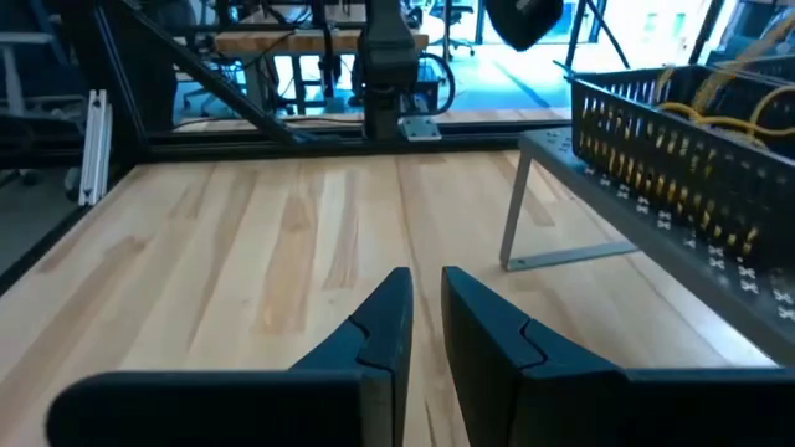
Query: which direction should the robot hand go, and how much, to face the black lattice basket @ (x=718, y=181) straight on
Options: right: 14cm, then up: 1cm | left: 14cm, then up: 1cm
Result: right: 14cm, then up: 1cm
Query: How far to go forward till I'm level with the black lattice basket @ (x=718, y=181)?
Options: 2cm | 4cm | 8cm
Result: 8cm
